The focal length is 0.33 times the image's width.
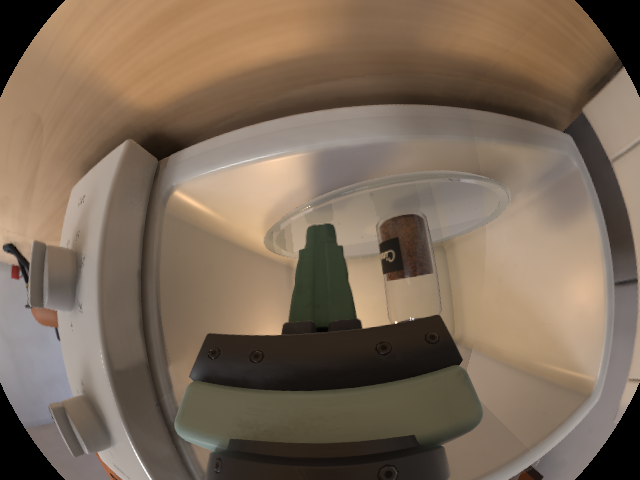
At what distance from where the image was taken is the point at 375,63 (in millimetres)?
79

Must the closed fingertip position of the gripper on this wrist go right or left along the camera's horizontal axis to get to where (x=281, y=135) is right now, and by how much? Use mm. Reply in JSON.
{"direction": "left", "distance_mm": 20}

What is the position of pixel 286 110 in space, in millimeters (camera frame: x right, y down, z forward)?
(-20, -78, 109)

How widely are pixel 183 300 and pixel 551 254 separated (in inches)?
12.18

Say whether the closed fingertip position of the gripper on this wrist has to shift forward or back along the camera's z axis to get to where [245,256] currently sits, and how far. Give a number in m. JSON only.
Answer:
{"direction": "forward", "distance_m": 0.038}

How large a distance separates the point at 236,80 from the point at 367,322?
0.368m

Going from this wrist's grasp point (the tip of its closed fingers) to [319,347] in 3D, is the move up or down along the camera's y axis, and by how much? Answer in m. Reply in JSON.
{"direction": "down", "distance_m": 0.036}

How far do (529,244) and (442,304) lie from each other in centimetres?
21.5

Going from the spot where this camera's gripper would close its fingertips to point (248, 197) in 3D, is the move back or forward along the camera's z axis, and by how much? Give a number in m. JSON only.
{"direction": "back", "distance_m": 0.039}

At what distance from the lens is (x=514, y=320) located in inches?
6.64

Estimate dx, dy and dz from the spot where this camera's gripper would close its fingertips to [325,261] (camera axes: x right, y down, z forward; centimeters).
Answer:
(0.2, 1.7, -5.2)

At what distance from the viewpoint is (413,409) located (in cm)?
3.4

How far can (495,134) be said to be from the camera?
3.19 inches

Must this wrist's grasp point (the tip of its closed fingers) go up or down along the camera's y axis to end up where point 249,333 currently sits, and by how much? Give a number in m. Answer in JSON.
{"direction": "down", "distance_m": 0.096}

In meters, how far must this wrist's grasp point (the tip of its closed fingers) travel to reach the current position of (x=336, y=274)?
0.069

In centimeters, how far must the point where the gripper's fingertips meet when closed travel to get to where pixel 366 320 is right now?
24.2

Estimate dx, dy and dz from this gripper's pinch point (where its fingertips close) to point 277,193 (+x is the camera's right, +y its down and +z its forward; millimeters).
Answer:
(-28, -24, -39)

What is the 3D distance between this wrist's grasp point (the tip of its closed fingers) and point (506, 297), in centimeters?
25.2

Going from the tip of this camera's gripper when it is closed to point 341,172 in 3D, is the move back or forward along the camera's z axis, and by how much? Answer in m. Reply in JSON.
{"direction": "back", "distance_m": 0.055}

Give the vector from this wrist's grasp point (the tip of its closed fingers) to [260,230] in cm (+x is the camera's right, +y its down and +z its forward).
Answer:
(-5.9, -0.4, 3.0)
